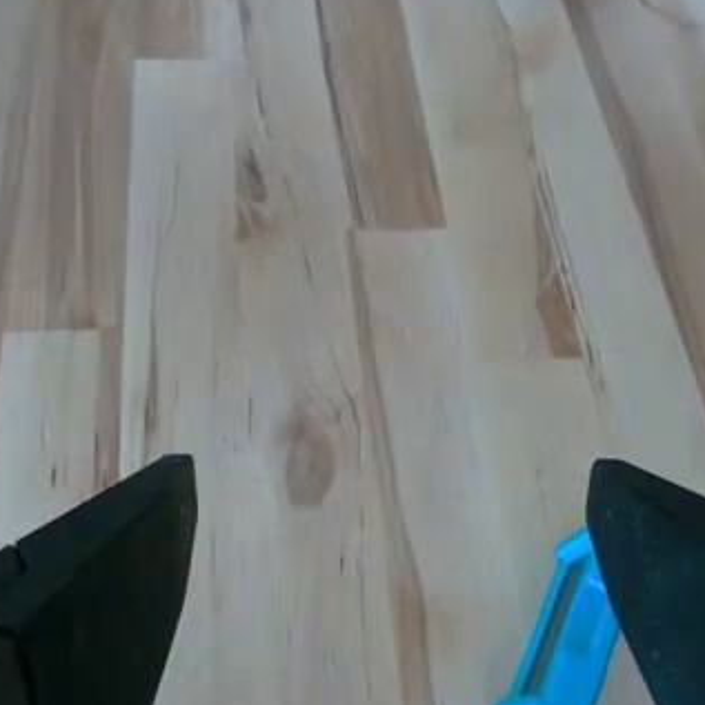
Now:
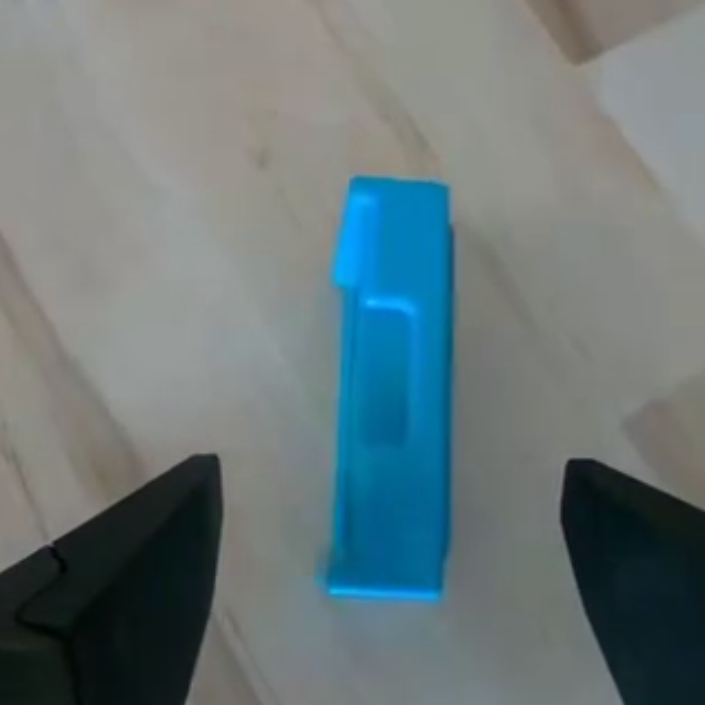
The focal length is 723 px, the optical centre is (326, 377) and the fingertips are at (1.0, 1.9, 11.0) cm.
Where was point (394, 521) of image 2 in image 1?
[567, 691]
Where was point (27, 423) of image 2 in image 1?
[373, 553]
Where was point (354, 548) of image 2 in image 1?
[543, 699]
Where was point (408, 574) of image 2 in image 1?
out of view
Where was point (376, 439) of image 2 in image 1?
[572, 649]
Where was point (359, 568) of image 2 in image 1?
out of view
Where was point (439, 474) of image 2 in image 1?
[596, 678]
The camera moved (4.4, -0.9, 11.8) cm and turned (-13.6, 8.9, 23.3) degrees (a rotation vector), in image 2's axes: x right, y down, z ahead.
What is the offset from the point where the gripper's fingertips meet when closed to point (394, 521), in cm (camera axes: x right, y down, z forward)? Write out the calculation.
Same point in image 1: (567, 691)
Lens distortion: small
Without the rotation = (567, 691) rotated by (13.6, -8.9, -23.3) degrees = (501, 412)
Disparity in y = 412 - 521 = -109 px
Pixels from centre = 412 - 377 = 35 px
Depth = (focal length * move down - pixels from centre * move ahead) / disparity = (723 * (-0.9) - 35 * 11.8) / (-109) = (-650.7 - 413) / (-109) = -1063.7 / (-109) = 9.8 cm
Right of the camera = (x - centre x) * depth / focal length = (394 - 326) * 9.8 / 723 = 0.9 cm
Down from the camera = (y - centre y) * depth / focal length = (521 - 377) * 9.8 / 723 = 2.0 cm
From the fingertips = (right, down, depth) - fingertips = (0.9, 2.0, 9.8) - (1.0, 1.9, 11.0) = (-0.1, 0.1, -1.2) cm
If I closed now, would that point be between the fingertips? yes
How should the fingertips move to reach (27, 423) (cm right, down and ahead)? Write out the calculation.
Same point in image 1: (373, 553)
Lens distortion: small
Without the rotation = (373, 553) rotated by (13.6, -8.9, -23.3) degrees = (293, 373)
Disparity in x = 293 - 27 = 266 px
Pixels from centre = 293 - 326 = -33 px
Depth = (focal length * move right - pixels from centre * move ahead) / disparity = (723 * 4.4 - (-33) * 11.8) / 266 = (3181.2 - (-389.4)) / 266 = 3570.6 / 266 = 13.4 cm
Right of the camera = (x - centre x) * depth / focal length = (27 - 326) * 13.4 / 723 = -5.5 cm
Down from the camera = (y - centre y) * depth / focal length = (423 - 377) * 13.4 / 723 = 0.9 cm
From the fingertips = (right, down, depth) - fingertips = (-5.5, 0.9, 13.4) - (1.0, 1.9, 11.0) = (-6.5, -1.0, 2.4) cm
If I closed now, would that point be between the fingertips? no
